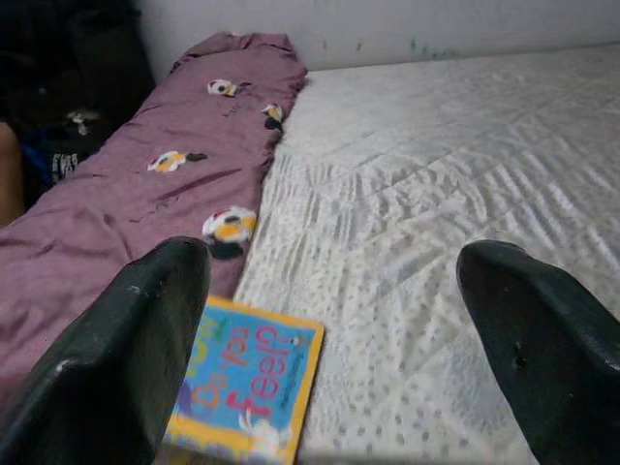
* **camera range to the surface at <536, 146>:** 76.5cm
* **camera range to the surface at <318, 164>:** 81.0cm
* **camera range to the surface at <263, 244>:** 61.2cm
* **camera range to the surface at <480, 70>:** 120.9cm
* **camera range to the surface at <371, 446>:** 34.9cm
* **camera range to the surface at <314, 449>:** 35.3cm
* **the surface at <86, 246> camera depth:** 60.7cm
